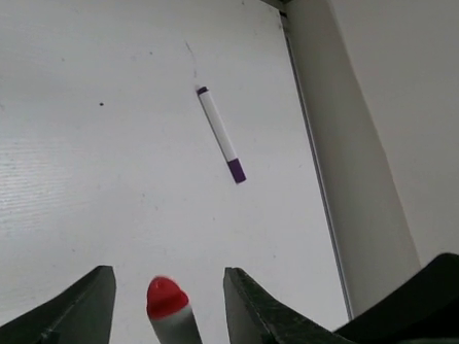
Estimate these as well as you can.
If a gradient fades the image to black at its top edge, which of the purple-capped marker at (216, 124) or the red-capped marker at (168, 306) would be dimmed more?
the purple-capped marker
Which edge of the purple-capped marker at (216, 124), right or left as the camera sees it, should a person grab to hold it at the end farthest from the gripper?
right
